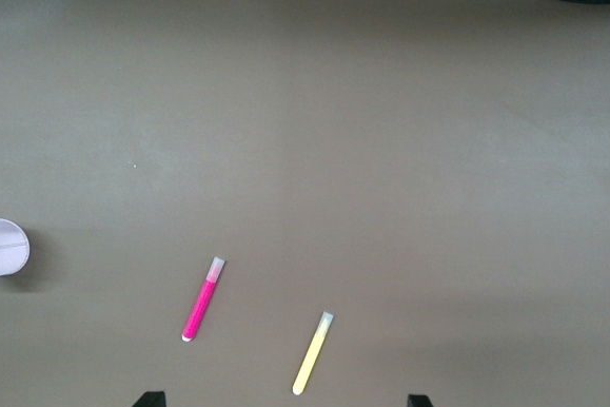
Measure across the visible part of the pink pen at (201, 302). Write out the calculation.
Real span ≈ 13.3 cm
Edge pixels: (185, 341), (220, 258)
Span in pixels = √((220 − 185)² + (341 − 258)²) = 90 px
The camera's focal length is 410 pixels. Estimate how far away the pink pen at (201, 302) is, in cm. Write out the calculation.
Depth = focal length × real span ÷ span in pixels = 410 × 13.3 ÷ 90 = 60.6 cm
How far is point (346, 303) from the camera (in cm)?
60.7
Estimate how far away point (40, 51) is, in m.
0.561
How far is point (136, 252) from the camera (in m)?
0.594
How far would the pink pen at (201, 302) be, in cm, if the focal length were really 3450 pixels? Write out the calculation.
Depth = focal length × real span ÷ span in pixels = 3450 × 13.3 ÷ 90 = 509.8 cm
